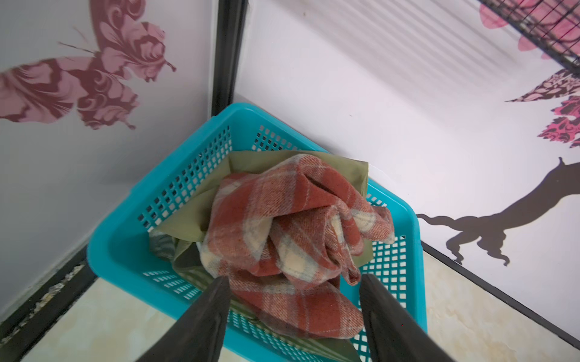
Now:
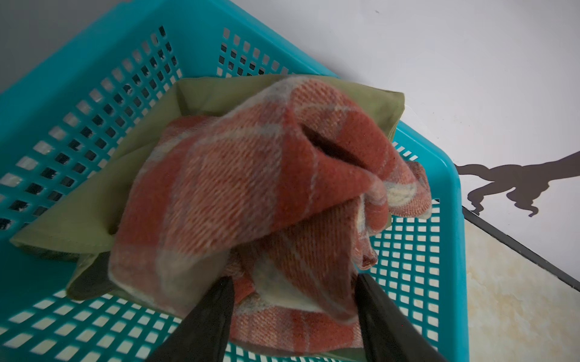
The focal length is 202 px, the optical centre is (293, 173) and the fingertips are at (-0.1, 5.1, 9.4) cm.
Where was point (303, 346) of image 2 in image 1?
[304, 324]
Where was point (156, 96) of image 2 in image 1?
[217, 161]
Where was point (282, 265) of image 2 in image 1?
[294, 236]
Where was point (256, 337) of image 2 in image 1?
[274, 310]
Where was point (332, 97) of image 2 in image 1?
[317, 162]
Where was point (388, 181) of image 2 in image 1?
[354, 208]
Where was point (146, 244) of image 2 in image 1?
[235, 221]
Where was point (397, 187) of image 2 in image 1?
[361, 213]
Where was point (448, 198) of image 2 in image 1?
[410, 234]
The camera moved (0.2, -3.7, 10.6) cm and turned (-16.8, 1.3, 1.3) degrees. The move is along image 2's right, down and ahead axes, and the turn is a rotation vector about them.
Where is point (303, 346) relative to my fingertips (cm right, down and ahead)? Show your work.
Same point in image 1: (304, 324)
Lens distortion: small
Without the rotation = (304, 324) rotated by (16.8, -1.3, -1.3) degrees = (300, 246)
Shift in y = 246 - 346 = -100 px
Pixels from centre = 246 - 173 = 73 px
Depth = (focal length * move down - pixels from centre * move ahead) / shift = (202 * (-3.7) - 73 * 10.6) / (-100) = (-747.4 - 773.8) / (-100) = -1521.2 / (-100) = 15.2 cm
Right of the camera: about 0.8 cm
Down from the camera: about 12.2 cm
Offset = (right, down, depth) - fingertips = (0.8, 12.2, 15.2) - (-0.1, 5.1, 9.4) = (0.9, 7.1, 5.8) cm
Between the fingers? no
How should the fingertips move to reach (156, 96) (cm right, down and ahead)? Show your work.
Same point in image 1: (217, 161)
Lens distortion: small
Without the rotation = (217, 161) rotated by (16.8, -1.3, -1.3) degrees = (206, 100)
Shift in x = 206 - 156 = 50 px
Pixels from centre = 206 - 293 = -87 px
Depth = (focal length * move right - pixels from centre * move ahead) / shift = (202 * 0.2 - (-87) * 10.6) / 50 = (40.4 - (-922.2)) / 50 = 962.6 / 50 = 19.3 cm
Right of the camera: about -13.1 cm
Down from the camera: about -6.8 cm
Offset = (right, down, depth) - fingertips = (-13.1, -6.8, 19.3) - (-0.1, 5.1, 9.4) = (-13.0, -11.9, 9.9) cm
Between the fingers? no
